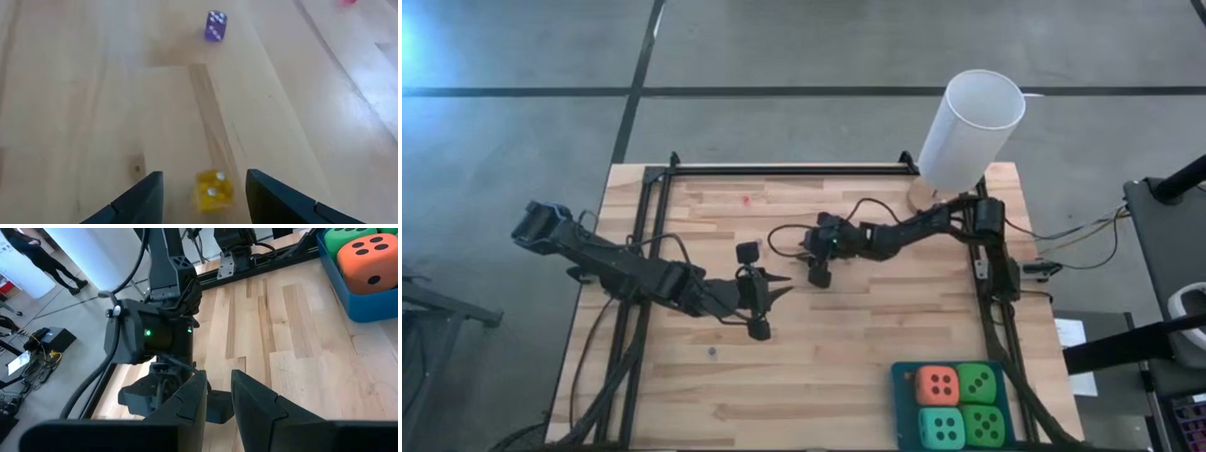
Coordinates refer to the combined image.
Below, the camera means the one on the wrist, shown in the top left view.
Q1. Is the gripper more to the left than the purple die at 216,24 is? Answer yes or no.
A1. Yes

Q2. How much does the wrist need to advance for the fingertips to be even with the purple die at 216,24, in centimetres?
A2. Approximately 9.1 cm.

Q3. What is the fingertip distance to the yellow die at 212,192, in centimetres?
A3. About 0.6 cm straight-line.

